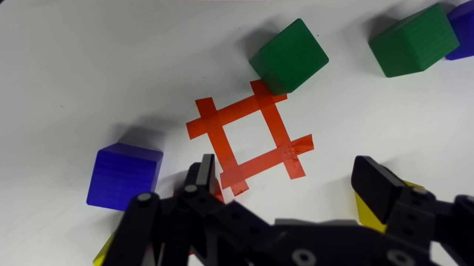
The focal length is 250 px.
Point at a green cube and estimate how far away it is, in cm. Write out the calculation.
Pixel: (292, 55)
Endpoints: (272, 38), (306, 80)
Size in the image = √((306 − 272)² + (80 − 38)²) = 54 px
Actual size ≈ 4.9 cm
Depth = focal length × actual size ÷ size in the image = 250 × 4.9 ÷ 54 = 22.7 cm
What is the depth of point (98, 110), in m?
0.259
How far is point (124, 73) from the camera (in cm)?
26.0
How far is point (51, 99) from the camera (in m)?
0.252
